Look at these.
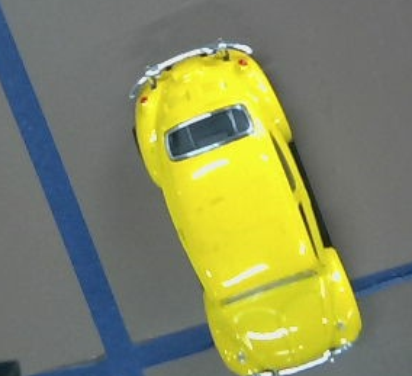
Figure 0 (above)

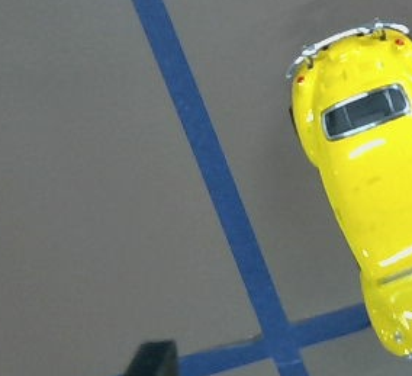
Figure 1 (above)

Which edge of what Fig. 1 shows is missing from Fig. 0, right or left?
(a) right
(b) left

(b)

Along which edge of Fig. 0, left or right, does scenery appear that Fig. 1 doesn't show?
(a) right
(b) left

(a)

